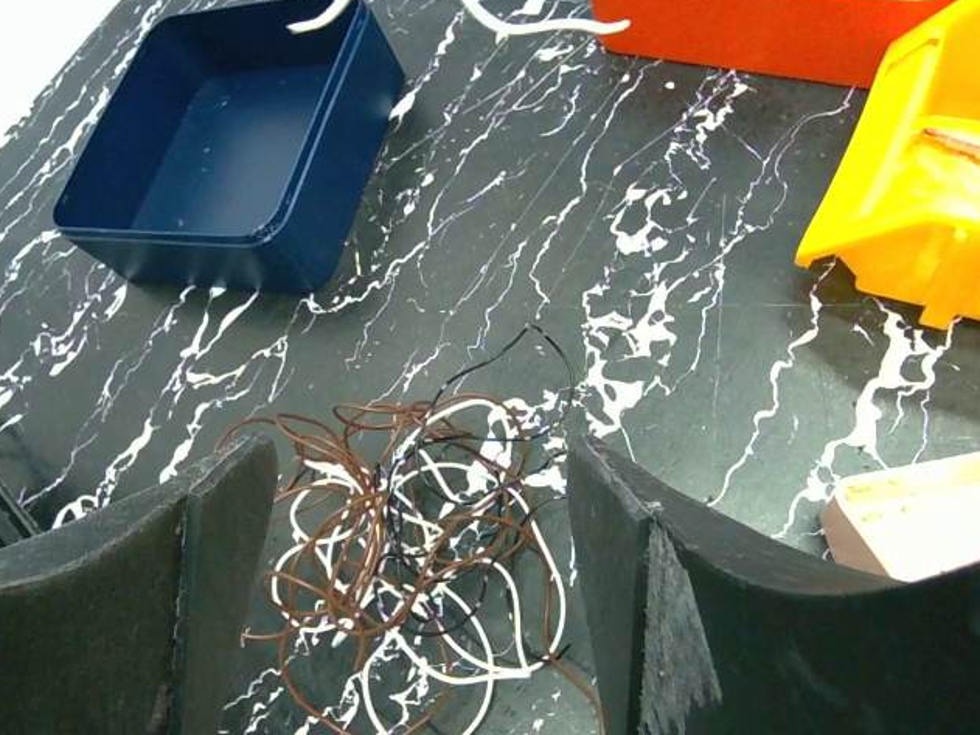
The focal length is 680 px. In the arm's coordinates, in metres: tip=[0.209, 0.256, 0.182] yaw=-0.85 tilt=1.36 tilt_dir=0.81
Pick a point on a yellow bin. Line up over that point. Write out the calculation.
Yellow bin: pixel (974, 241)
Spot straight below the gripper: (570, 575)
Error right in the picture ≈ 0.158 m
Error up in the picture ≈ 0.084 m
Picture right, in the arm's axes = (cos(yaw), sin(yaw)) = (cos(-0.85), sin(-0.85)) = (0.660, -0.751)
Picture up, in the arm's axes = (-sin(yaw), cos(yaw)) = (0.751, 0.660)
Move = error right × picture right + error up × picture up = 0.158 × (0.660, -0.751) + 0.084 × (0.751, 0.660) = (0.167, -0.063) m
Goal = tip + move = (0.209, 0.256) + (0.167, -0.063) = (0.376, 0.193) m
Length of the move = √(0.167² + (-0.063)²) = 0.178 m
Lined up before the move (within 0.02 m)? 0.178 ≥ 0.02, so no
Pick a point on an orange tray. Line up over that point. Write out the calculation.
Orange tray: pixel (819, 36)
Spot straight below the gripper: (570, 575)
Error right in the picture ≈ 0.149 m
Error up in the picture ≈ 0.234 m
Picture right, in the arm's axes = (cos(yaw), sin(yaw)) = (cos(-0.85), sin(-0.85)) = (0.660, -0.751)
Picture up, in the arm's axes = (-sin(yaw), cos(yaw)) = (0.751, 0.660)
Move = error right × picture right + error up × picture up = 0.149 × (0.660, -0.751) + 0.234 × (0.751, 0.660) = (0.274, 0.043) m
Goal = tip + move = (0.209, 0.256) + (0.274, 0.043) = (0.483, 0.299) m
Length of the move = √(0.274² + 0.043²) = 0.277 m
Lined up before the move (within 0.02 m)? 0.277 ≥ 0.02, so no
